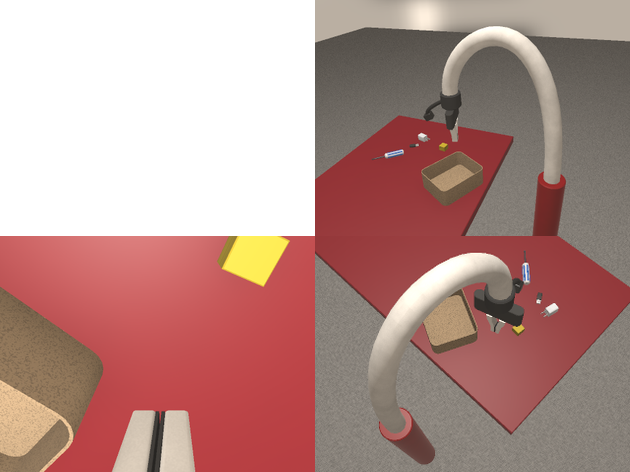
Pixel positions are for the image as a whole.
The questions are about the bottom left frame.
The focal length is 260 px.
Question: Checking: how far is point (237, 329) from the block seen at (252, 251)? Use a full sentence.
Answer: The direct distance between point (237, 329) and the block seen at (252, 251) works out to 58 millimetres.

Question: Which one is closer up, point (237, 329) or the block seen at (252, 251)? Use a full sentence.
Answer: Comparing point (237, 329) with the block seen at (252, 251), the nearer to the camera is the block seen at (252, 251).

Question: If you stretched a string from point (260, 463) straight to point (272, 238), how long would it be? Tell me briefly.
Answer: The Euclidean distance from point (260, 463) to point (272, 238) measures 196 millimetres.

